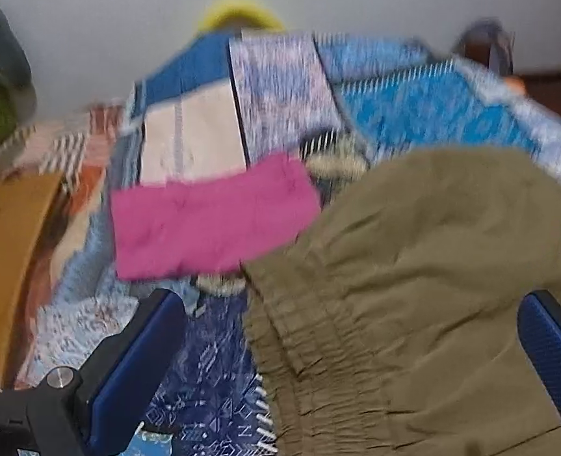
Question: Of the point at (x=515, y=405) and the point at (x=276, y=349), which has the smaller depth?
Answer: the point at (x=515, y=405)

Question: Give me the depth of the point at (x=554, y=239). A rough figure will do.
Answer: 28 cm

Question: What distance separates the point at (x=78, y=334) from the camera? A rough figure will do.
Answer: 35 cm

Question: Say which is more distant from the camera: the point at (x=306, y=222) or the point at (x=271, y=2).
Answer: the point at (x=271, y=2)

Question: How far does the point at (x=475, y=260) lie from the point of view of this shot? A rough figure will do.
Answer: 27 cm

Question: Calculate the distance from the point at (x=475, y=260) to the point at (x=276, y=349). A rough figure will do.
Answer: 16 cm

